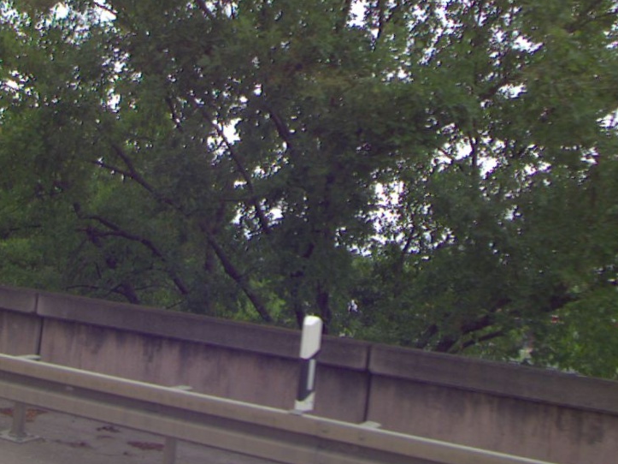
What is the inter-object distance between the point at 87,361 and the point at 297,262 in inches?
116

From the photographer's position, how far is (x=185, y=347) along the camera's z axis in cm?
680

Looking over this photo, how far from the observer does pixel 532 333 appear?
700 cm

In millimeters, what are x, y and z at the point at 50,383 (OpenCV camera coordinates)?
(-1815, 1013, 5689)

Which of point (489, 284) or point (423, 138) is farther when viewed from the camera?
point (489, 284)

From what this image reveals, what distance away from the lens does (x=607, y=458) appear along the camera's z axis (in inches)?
228

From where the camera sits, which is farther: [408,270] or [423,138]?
[408,270]

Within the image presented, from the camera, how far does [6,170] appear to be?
8.54 m

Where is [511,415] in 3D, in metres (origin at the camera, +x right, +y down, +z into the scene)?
(1.37, 1.21, 6.01)

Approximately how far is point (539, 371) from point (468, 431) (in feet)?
3.79

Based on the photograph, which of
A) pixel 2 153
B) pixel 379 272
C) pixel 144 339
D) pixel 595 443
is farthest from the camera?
pixel 379 272

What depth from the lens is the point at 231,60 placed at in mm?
6882

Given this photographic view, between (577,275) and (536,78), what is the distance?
1.36m

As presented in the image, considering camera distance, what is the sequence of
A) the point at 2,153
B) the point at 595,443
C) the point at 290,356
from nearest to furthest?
the point at 595,443 < the point at 290,356 < the point at 2,153

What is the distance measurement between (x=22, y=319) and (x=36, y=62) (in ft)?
9.82

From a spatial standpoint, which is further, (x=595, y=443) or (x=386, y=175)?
(x=386, y=175)

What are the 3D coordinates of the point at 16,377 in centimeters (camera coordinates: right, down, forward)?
(-209, 100, 580)

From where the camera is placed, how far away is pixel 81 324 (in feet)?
23.4

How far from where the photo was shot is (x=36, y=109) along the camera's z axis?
8.37 metres

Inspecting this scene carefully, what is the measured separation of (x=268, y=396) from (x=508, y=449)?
69.7 inches

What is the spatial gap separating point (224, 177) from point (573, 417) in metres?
4.89

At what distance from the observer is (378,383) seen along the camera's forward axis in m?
6.27

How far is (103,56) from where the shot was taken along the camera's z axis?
24.8 ft
